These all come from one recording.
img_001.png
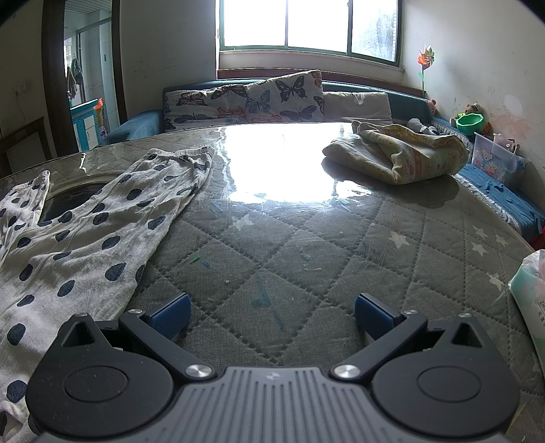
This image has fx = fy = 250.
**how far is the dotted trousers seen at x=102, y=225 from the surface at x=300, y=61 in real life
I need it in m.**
2.66

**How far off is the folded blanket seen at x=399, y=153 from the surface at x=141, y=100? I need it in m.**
2.03

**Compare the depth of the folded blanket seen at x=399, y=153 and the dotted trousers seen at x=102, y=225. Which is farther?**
folded blanket

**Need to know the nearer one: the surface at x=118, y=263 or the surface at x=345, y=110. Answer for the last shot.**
surface at x=118, y=263

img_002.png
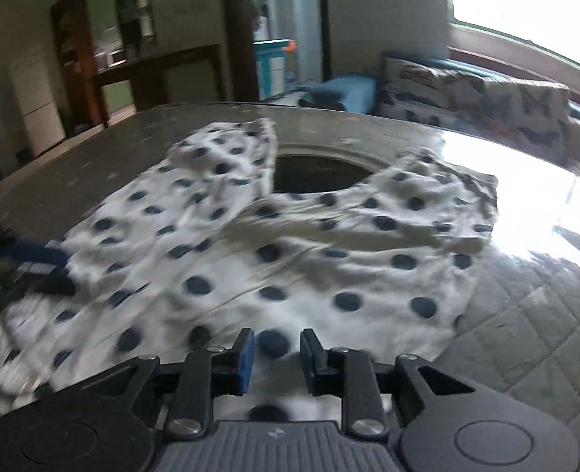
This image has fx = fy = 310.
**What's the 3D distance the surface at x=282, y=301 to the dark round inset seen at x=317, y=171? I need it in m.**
0.20

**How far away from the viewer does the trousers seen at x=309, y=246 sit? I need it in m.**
0.25

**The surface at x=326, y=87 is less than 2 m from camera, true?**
Yes.

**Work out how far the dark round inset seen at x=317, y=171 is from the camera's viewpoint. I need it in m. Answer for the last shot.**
0.36

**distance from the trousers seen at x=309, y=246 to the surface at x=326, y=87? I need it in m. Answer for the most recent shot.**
1.27

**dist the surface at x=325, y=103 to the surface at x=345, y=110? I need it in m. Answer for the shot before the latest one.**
0.16

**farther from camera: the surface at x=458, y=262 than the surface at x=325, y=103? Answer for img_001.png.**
No.

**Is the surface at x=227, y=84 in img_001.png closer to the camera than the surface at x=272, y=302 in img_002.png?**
No.

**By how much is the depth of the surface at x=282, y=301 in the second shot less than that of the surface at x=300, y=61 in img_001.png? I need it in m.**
1.93

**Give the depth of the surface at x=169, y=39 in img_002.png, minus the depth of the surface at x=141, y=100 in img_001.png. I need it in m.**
0.65

